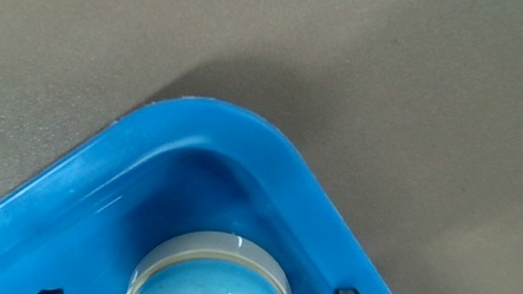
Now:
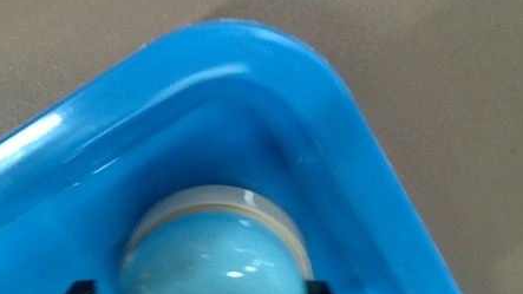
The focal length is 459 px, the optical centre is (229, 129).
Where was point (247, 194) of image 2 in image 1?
[220, 235]
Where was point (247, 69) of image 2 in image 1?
[208, 139]
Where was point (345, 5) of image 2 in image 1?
[301, 65]
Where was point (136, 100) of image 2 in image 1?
[112, 169]
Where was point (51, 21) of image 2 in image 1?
[37, 88]
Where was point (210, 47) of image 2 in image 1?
[175, 122]
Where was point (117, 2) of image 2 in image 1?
[96, 69]
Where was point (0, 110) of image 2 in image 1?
out of view
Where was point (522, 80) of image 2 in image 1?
[465, 125]
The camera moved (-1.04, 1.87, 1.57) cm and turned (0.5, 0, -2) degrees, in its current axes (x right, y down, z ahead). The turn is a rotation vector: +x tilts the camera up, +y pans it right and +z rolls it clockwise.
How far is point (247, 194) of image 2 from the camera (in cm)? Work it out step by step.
Same point in image 1: (220, 235)
Lens distortion: small
Without the rotation = (220, 235) rotated by (-0.5, 0, 2) degrees = (216, 239)
Parallax in y = 239 − 194 = 45 px
Pixels from centre = 239 − 129 = 110 px
Depth = (focal length × move down − pixels from centre × move ahead) / parallax = (459 × 1.87 − 110 × 1.57) / 45 = (858.33 − 172.7) / 45 = 685.63 / 45 = 15.2 cm
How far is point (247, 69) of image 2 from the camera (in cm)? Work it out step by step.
Same point in image 1: (208, 139)
Lens distortion: small
Without the rotation = (208, 139) rotated by (-0.5, 0, 2) degrees = (208, 142)
Parallax in y = 142 − 69 = 73 px
Pixels from centre = 142 − 129 = 13 px
Depth = (focal length × move down − pixels from centre × move ahead) / parallax = (459 × 1.87 − 13 × 1.57) / 73 = (858.33 − 20.41) / 73 = 837.92 / 73 = 11.5 cm
